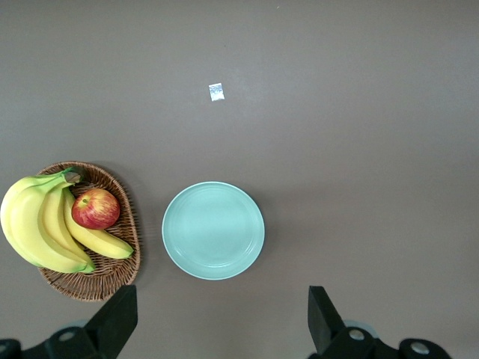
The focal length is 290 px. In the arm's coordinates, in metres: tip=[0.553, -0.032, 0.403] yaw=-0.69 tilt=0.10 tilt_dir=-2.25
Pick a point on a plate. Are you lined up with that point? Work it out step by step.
Plate: pixel (213, 224)
Where the gripper would land: (236, 176)
Gap right in the image ≈ -0.047 m
Gap up in the image ≈ -0.095 m
Image right, in the arm's axes = (cos(yaw), sin(yaw)) = (cos(-0.69), sin(-0.69)) = (0.771, -0.637)
Image up, in the arm's axes = (-sin(yaw), cos(yaw)) = (0.637, 0.771)
Move = gap right × image right + gap up × image up = -0.047 × (0.771, -0.637) + (-0.095) × (0.637, 0.771) = (-0.097, -0.043) m
New position = tip + move = (0.553, -0.032) + (-0.097, -0.043) = (0.456, -0.075) m
Distance to move = √((-0.097)² + (-0.043)²) = 0.106 m
Lined up (within 0.02 m)? 0.106 ≥ 0.02, so no
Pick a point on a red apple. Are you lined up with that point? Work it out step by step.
Red apple: pixel (95, 209)
Where the gripper would land: (236, 176)
Gap right in the image ≈ -0.243 m
Gap up in the image ≈ -0.041 m
Image right, in the arm's axes = (cos(yaw), sin(yaw)) = (cos(-0.69), sin(-0.69)) = (0.771, -0.637)
Image up, in the arm's axes = (-sin(yaw), cos(yaw)) = (0.637, 0.771)
Move = gap right × image right + gap up × image up = -0.243 × (0.771, -0.637) + (-0.041) × (0.637, 0.771) = (-0.213, 0.123) m
New position = tip + move = (0.553, -0.032) + (-0.213, 0.123) = (0.340, 0.091) m
Distance to move = √((-0.213)² + 0.123²) = 0.246 m
Lined up (within 0.02 m)? 0.246 ≥ 0.02, so no
